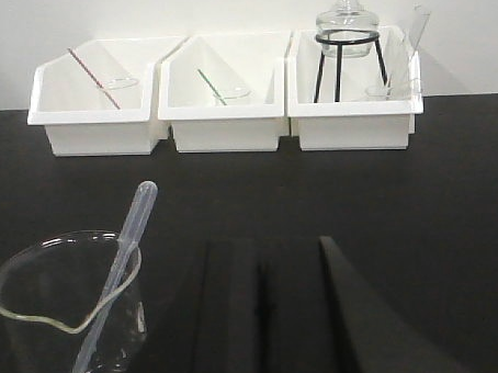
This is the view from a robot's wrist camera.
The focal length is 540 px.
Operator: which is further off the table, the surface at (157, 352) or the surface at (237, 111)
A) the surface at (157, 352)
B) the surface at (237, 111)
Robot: A
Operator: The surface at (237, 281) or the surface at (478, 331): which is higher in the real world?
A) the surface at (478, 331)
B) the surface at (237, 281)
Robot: B
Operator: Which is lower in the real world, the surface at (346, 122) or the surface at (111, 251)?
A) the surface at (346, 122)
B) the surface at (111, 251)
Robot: A
